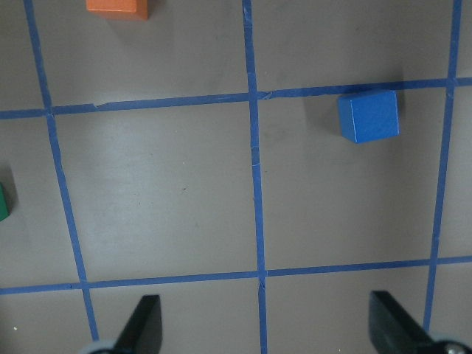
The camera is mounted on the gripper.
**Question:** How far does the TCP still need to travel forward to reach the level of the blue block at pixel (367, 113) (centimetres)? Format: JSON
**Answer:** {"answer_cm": 21.9}

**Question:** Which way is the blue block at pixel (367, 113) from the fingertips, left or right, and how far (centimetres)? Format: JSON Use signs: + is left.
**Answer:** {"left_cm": -12.6}

